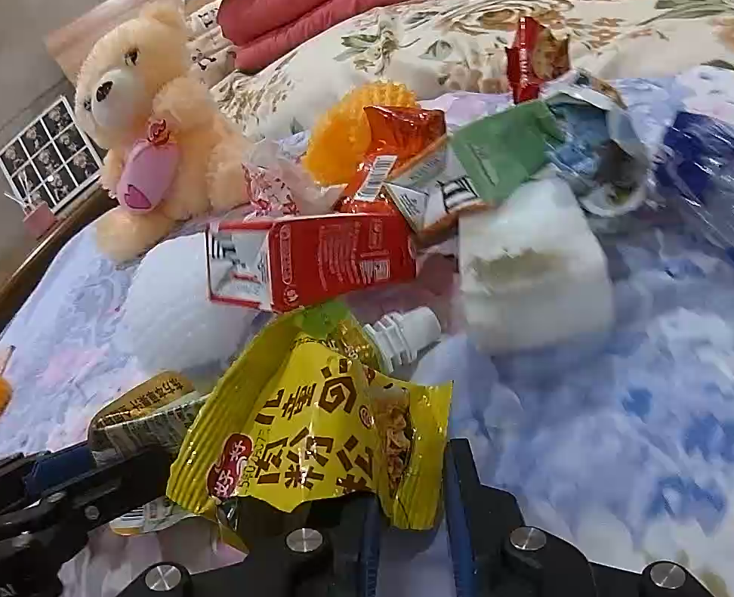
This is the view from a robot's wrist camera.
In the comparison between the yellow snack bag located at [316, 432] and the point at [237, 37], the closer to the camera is the yellow snack bag located at [316, 432].
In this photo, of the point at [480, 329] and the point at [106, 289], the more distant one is the point at [106, 289].
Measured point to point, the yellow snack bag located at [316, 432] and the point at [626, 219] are 0.169 m apart.
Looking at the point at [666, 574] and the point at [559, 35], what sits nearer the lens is the point at [666, 574].
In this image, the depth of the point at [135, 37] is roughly 0.318 m.
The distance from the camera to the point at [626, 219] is 0.186 m.
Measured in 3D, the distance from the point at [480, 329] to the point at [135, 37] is 0.377 m.
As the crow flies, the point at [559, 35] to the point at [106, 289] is 0.521 m.
